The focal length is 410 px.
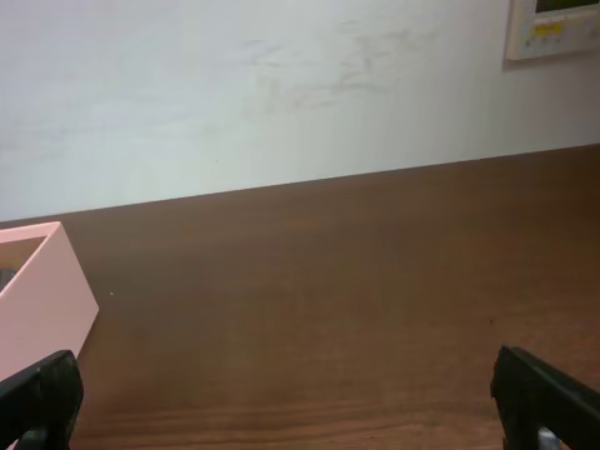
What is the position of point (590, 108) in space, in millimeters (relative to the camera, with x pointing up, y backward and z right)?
(174, -624, 432)

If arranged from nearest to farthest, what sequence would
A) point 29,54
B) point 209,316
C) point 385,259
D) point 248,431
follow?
point 248,431
point 209,316
point 385,259
point 29,54

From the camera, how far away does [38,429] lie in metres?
0.081

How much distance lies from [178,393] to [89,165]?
0.425 meters

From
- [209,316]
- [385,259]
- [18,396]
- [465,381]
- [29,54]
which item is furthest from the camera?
[29,54]

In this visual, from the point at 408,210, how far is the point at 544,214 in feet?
0.495

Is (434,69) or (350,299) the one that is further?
(434,69)

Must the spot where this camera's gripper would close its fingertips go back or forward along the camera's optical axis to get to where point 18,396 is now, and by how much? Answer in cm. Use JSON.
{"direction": "back", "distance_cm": 2.2}

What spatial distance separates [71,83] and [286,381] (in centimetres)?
49.3

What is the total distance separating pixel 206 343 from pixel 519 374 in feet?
0.991

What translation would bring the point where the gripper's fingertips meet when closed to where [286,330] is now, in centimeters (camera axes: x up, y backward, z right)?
(-5.8, -26.1, -0.6)

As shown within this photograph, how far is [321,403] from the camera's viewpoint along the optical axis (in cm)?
28.9

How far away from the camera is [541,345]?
1.042ft

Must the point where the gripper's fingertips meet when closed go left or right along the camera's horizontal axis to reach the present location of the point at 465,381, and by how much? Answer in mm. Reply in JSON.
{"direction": "right", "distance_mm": 124}

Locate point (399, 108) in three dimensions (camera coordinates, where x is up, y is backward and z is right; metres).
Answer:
(0.170, -0.598, 0.144)

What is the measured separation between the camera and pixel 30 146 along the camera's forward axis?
0.570m

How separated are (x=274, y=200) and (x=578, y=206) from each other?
1.227ft

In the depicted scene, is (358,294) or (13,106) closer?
(358,294)

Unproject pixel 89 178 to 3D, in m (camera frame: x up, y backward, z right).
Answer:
(0.072, -0.601, -0.323)

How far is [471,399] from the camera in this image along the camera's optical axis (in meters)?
0.283

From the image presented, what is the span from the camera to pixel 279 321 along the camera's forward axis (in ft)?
1.200

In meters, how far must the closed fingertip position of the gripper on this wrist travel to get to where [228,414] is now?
0.222

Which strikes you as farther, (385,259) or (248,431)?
(385,259)

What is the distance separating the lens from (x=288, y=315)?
37.1 centimetres

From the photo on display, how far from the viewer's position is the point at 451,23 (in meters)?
0.549

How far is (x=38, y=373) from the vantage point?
3.12 inches

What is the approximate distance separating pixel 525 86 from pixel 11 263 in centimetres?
68.1
